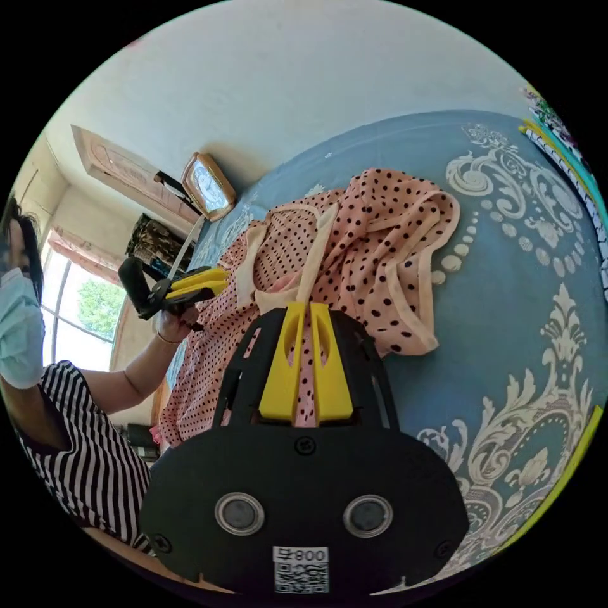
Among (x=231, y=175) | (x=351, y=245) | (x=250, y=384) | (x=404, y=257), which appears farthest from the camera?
(x=231, y=175)

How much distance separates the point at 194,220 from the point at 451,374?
6.899 feet

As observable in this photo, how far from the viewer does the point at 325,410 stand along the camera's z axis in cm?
6.0

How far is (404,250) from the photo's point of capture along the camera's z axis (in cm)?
16.3

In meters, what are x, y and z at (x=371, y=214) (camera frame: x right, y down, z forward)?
(0.080, -0.110, 0.183)

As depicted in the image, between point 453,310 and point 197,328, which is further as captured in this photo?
point 197,328

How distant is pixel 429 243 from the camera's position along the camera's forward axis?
5.91 inches

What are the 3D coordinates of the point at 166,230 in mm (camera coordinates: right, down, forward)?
(-1570, -899, 1576)

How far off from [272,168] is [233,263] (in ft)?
1.626

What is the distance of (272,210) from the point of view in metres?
0.380

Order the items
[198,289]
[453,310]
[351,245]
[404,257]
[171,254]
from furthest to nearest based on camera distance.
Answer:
[171,254]
[198,289]
[351,245]
[404,257]
[453,310]

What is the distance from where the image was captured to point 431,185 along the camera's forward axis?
0.474ft

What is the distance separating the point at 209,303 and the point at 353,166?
0.460 meters

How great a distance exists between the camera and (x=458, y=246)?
0.427ft

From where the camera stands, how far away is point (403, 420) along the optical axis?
117 mm

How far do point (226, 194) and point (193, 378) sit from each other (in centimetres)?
75.7

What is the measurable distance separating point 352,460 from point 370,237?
208mm

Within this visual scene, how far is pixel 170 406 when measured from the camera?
37.7 cm

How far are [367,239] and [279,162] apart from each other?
2.033 ft

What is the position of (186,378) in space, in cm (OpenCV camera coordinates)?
(-30.8, 18.3, 39.0)

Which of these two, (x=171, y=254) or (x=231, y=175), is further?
(x=171, y=254)

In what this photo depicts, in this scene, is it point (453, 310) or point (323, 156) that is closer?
point (453, 310)

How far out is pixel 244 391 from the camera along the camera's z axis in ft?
0.212
